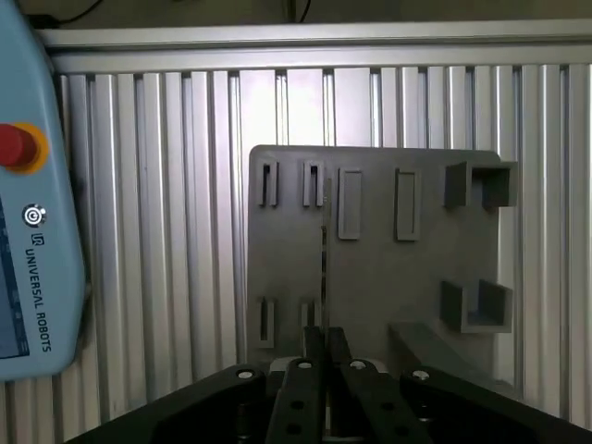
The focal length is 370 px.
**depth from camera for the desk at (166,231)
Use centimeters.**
30.6 centimeters

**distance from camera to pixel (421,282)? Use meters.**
0.301 meters

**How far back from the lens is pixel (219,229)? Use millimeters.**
306 millimeters

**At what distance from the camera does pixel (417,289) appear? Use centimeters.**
30.1 centimeters

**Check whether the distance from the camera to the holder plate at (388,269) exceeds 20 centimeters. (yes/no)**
yes

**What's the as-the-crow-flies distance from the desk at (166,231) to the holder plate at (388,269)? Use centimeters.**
18.8 centimeters

